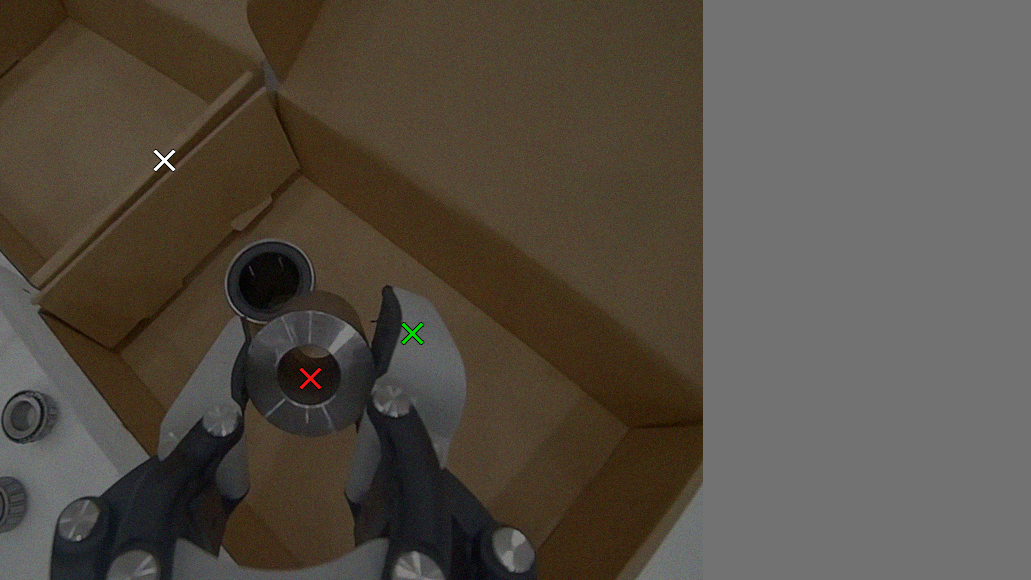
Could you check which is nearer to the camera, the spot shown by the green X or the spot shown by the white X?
That's the spot shown by the green X.
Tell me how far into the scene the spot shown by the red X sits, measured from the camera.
Roughly 11.7 cm from the viewpoint.
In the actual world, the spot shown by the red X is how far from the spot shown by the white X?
19.5 cm
